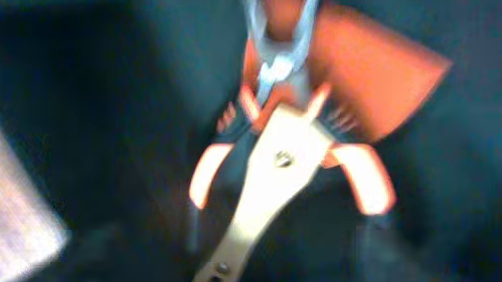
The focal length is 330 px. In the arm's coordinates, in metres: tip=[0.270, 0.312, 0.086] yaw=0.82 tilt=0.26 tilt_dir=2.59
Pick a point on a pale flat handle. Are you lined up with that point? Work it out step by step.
Pale flat handle: pixel (268, 182)
Where the gripper would land: (248, 159)
Offset right in the image ≈ 0.010 m
Offset up in the image ≈ -0.012 m
Image right, in the arm's axes = (cos(yaw), sin(yaw)) = (cos(0.82), sin(0.82)) = (0.682, 0.731)
Image up, in the arm's axes = (-sin(yaw), cos(yaw)) = (-0.731, 0.682)
Move = offset right * image right + offset up * image up = 0.010 * (0.682, 0.731) + (-0.012) * (-0.731, 0.682) = (0.016, -0.001) m
Goal = tip + move = (0.270, 0.312) + (0.016, -0.001) = (0.286, 0.311) m
Length of the move = sqrt(0.016^2 + (-0.001)^2) = 0.016 m
Lined up (within 0.02 m)? 0.016 < 0.02, so yes
